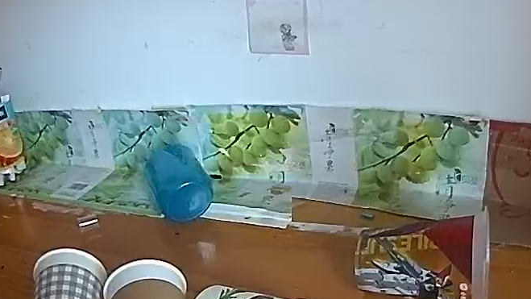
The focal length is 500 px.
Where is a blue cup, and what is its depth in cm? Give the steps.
Pixel: (181, 187)
Edge pixels: (154, 195), (203, 170)
Size in the image = √((203 − 154)² + (195 − 170)²) = 55 px
Real size ≈ 6.5 cm
Depth = focal length × real size ÷ size in the image = 500 × 6.5 ÷ 55 = 59.1 cm
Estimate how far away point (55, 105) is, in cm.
76.0
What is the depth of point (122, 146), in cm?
73.1
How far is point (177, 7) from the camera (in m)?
0.576
